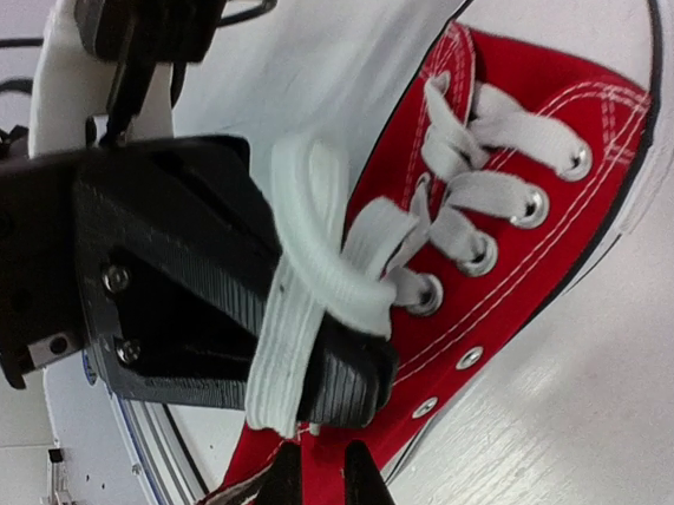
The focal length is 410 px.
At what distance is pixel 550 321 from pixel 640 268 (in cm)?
3.5

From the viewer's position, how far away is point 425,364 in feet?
0.302

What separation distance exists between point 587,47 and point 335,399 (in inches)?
3.85

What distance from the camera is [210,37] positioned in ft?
0.307

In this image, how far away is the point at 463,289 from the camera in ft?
0.290

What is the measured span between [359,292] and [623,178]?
0.071 m

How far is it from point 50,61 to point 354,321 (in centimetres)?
10.4

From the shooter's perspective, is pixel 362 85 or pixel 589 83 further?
pixel 362 85

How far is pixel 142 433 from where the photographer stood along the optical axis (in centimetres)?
30.3

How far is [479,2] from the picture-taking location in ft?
0.342

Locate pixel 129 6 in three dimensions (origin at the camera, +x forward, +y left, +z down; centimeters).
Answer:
(7.3, 4.7, -5.6)

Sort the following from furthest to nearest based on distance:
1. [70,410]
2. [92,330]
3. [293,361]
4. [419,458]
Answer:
[70,410], [419,458], [92,330], [293,361]

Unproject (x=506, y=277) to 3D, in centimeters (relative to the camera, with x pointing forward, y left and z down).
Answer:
(8.6, -3.8, 0.6)

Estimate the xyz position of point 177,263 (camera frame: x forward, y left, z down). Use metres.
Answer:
(0.076, 0.031, 0.002)

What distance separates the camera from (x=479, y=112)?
10.4 centimetres

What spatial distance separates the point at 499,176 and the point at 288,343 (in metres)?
0.057

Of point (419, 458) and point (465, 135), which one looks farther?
point (419, 458)

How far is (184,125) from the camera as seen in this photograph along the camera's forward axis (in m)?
0.315

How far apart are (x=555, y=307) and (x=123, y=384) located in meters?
0.133

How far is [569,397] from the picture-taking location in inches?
4.45

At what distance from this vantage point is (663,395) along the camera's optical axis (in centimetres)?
9.2

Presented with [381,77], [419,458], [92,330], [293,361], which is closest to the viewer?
[293,361]

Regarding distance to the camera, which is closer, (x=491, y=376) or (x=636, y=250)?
(x=636, y=250)
